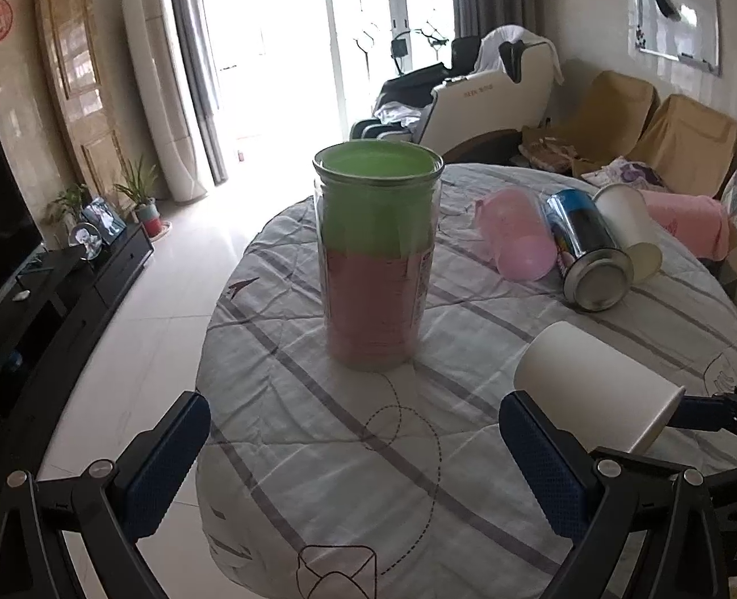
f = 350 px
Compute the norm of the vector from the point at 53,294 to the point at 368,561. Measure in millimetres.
1512mm
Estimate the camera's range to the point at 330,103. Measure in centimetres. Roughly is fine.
256cm
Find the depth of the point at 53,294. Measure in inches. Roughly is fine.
38in
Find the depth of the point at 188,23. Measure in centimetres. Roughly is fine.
167cm
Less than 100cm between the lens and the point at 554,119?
no
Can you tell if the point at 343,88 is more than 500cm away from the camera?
no
